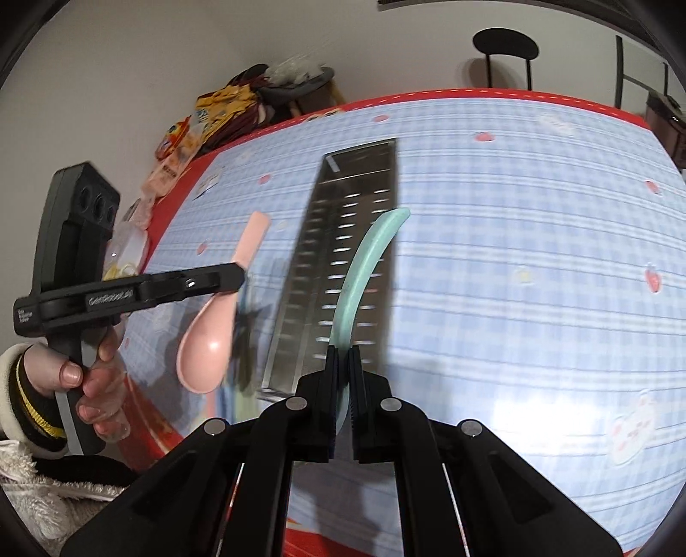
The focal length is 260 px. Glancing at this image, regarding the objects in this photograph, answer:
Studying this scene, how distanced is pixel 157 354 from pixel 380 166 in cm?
42.5

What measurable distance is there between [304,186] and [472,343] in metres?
0.300

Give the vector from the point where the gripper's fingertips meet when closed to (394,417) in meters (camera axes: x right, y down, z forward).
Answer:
(0.015, 0.004, -0.057)

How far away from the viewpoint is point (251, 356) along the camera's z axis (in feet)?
0.841

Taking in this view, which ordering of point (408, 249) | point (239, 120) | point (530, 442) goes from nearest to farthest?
point (530, 442) < point (408, 249) < point (239, 120)

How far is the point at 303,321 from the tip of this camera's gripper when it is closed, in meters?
0.127

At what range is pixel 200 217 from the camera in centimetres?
46.7

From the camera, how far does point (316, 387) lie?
0.089m

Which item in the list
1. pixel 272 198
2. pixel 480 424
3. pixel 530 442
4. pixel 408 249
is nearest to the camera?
pixel 480 424

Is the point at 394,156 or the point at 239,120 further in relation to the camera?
the point at 239,120

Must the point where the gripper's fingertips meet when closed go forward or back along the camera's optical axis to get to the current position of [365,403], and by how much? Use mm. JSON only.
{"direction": "back", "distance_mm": 49}

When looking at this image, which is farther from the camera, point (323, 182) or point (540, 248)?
point (323, 182)

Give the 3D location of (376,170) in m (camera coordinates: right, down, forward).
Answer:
(0.044, -0.145, 0.311)

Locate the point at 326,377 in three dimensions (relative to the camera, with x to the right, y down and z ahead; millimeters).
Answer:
(-6, 34, 93)

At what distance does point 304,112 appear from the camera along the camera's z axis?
1074 mm

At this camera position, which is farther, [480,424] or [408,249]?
[408,249]

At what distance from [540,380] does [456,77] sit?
1.209m

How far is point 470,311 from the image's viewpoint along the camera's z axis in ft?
0.630

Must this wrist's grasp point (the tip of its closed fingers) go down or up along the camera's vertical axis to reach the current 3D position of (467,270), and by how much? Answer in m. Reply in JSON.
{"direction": "up", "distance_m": 0.049}

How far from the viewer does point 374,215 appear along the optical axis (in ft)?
0.910

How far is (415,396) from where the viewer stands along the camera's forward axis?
179mm

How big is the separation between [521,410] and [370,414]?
0.144 m

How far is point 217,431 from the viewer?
0.063 meters

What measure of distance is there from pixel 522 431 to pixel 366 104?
55.0 cm

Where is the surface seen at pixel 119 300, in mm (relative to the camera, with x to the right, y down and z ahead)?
(-110, 8, 97)

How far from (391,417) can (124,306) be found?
0.428ft

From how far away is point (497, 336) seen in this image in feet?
0.570
